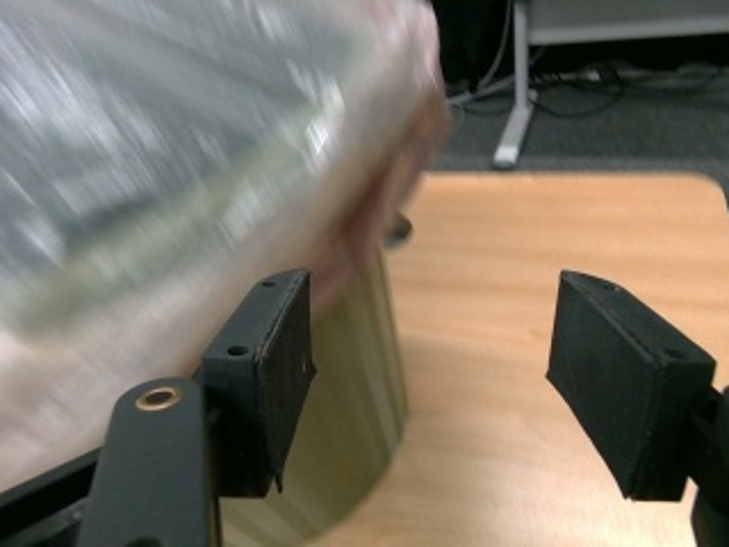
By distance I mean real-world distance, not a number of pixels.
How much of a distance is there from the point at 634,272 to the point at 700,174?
126.9 centimetres

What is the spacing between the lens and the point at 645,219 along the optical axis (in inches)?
13.59

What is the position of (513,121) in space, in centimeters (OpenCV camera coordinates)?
(51.2, -51.8, 166.3)

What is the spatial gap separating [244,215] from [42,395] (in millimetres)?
60

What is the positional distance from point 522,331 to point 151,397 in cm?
27.1

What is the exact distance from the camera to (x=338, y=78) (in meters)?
0.161

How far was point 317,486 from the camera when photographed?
223 millimetres

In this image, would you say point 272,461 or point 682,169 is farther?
point 682,169

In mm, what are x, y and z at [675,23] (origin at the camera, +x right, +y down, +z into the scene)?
(956, -767, 1458)

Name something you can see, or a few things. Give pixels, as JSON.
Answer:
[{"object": "blurred bag", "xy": [135, 172]}]

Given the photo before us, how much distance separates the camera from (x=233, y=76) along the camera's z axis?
0.540 ft

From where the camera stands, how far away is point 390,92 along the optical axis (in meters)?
0.148

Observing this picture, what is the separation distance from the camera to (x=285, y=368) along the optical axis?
8.1 centimetres

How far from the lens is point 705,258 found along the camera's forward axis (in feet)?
1.013

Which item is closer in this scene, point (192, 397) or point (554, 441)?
point (192, 397)

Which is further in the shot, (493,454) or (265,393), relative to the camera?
(493,454)

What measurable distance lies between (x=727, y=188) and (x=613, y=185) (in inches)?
45.59

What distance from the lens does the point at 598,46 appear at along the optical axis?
179.2 centimetres
